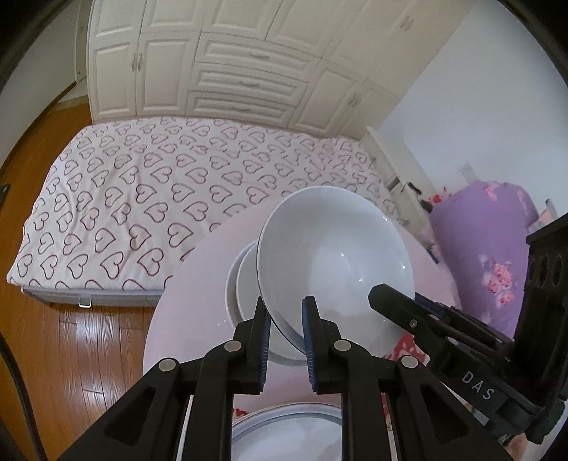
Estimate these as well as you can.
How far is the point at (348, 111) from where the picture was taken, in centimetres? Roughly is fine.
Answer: about 158 centimetres
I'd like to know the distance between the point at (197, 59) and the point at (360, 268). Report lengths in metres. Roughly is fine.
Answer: about 1.59 metres
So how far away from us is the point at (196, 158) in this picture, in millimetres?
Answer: about 967 millimetres
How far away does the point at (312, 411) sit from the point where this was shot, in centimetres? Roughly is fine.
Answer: about 23 centimetres
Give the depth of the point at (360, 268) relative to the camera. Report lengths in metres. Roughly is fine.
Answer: about 0.18 metres
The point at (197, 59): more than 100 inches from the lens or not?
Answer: no
